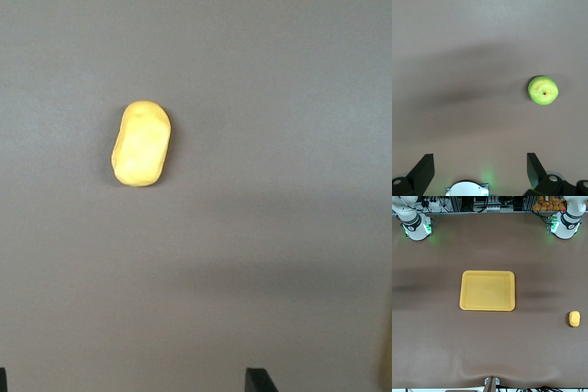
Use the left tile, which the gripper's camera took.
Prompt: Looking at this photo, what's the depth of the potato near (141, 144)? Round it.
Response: 42 cm

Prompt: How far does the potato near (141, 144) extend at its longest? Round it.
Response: 9 cm

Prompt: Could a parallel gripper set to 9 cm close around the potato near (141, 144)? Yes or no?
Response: yes

